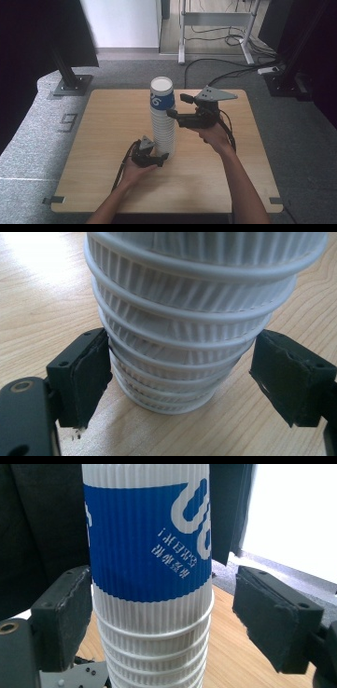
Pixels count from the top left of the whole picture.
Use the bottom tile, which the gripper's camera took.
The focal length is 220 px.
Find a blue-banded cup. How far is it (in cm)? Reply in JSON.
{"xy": [147, 547], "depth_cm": 9.5}
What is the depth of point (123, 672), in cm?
13.7
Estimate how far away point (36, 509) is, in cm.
108.3
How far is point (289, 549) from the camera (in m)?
1.568
